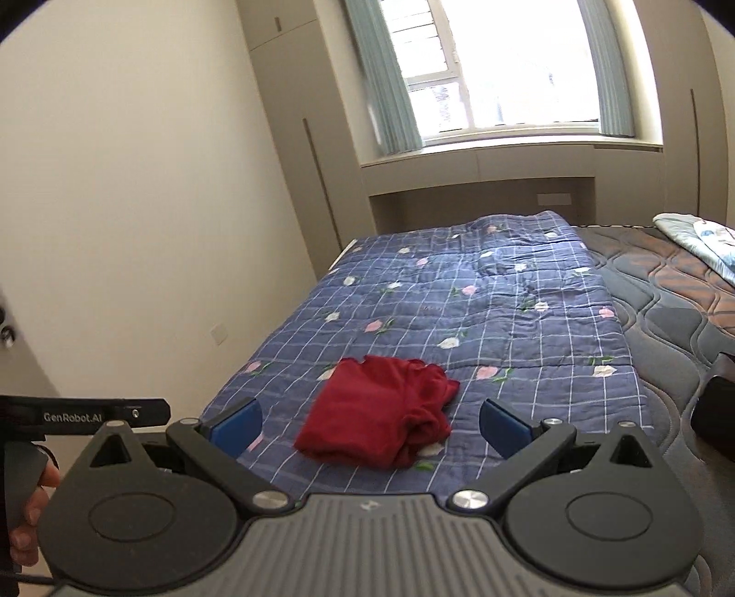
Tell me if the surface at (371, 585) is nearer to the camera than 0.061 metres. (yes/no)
yes
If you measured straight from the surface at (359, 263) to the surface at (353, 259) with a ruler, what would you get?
0.07 metres
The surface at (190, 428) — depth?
0.08 metres
